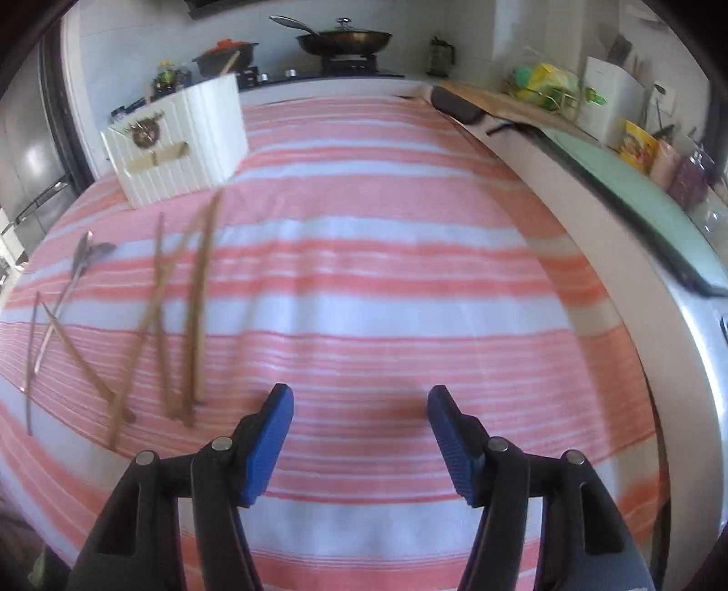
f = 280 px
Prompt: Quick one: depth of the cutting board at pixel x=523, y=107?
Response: 12.4in.

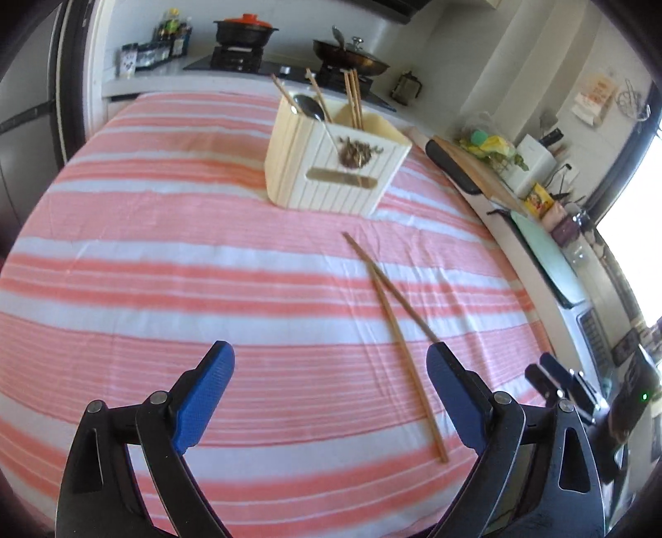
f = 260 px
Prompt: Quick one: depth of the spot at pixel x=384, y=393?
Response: 8.3in.

